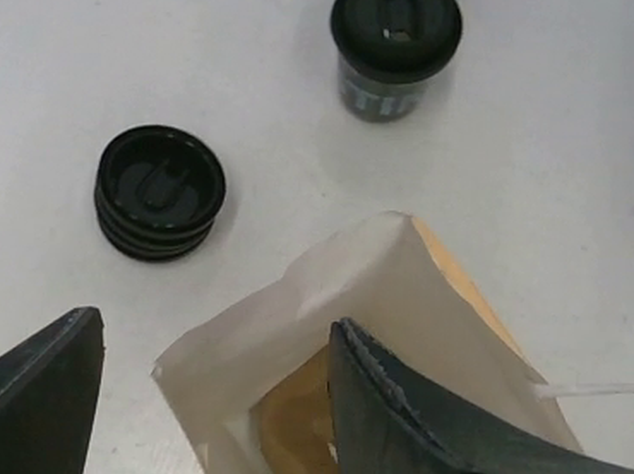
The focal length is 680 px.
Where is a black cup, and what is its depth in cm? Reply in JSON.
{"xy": [396, 21], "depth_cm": 45.0}
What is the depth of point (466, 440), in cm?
8.1
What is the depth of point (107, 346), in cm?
49.7
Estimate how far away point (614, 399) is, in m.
0.47
